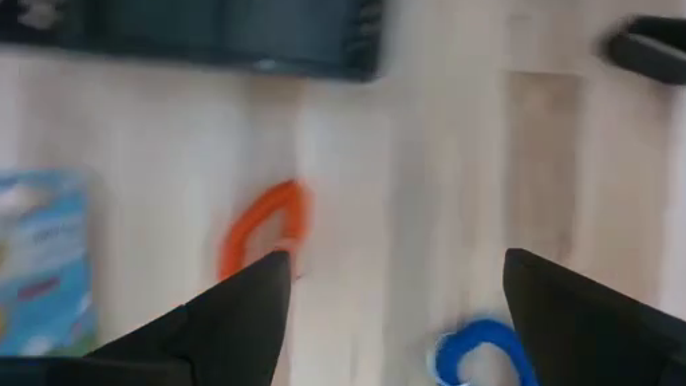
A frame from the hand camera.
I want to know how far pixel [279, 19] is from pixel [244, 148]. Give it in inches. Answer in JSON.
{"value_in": 2.4}

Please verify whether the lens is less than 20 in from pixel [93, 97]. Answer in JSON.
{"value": true}

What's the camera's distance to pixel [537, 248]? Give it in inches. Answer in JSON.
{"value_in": 8.0}

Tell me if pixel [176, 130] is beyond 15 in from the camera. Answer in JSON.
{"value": false}

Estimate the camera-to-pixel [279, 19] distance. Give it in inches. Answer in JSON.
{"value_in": 7.9}

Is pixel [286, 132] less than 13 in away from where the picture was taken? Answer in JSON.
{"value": true}

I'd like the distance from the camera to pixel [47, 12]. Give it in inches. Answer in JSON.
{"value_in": 7.5}

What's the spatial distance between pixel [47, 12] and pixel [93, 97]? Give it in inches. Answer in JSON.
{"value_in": 1.5}

